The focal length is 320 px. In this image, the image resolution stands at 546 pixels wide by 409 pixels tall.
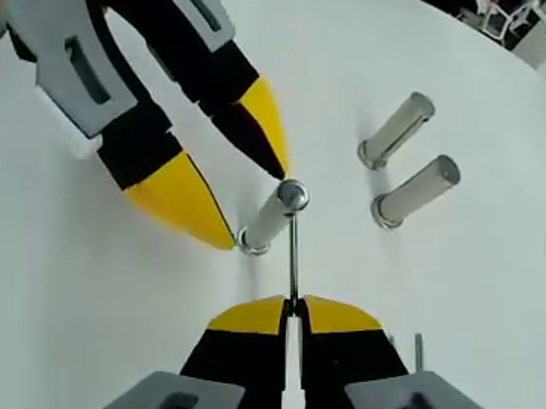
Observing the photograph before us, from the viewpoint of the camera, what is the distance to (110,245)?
0.15 m

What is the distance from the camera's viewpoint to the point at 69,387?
114mm

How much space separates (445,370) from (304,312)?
15.0cm

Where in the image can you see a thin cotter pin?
(294, 256)

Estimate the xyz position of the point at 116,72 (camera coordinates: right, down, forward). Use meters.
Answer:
(-0.053, -0.043, 0.092)

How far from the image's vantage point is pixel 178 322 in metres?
0.15

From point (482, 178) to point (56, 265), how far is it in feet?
1.15

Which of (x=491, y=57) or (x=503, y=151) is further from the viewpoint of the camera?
(x=491, y=57)

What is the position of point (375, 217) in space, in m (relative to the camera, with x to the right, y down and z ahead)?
(0.068, 0.010, 0.208)

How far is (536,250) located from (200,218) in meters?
0.35

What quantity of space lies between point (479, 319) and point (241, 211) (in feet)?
0.66

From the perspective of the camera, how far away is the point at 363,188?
21.6cm

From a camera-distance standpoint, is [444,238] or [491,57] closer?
[444,238]

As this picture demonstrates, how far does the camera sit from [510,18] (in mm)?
1521

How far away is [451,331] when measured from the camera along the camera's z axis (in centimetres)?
19.0

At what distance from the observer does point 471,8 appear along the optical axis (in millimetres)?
1533

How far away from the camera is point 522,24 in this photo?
211.6 cm

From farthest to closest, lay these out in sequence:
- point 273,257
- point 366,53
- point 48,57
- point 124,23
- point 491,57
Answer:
point 491,57 > point 366,53 > point 124,23 > point 273,257 > point 48,57
